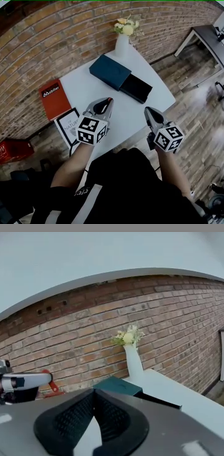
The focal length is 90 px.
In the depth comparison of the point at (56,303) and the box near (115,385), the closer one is the box near (115,385).
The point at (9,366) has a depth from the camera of 14.3 centimetres.
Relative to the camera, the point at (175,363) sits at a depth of 75.7 centimetres.
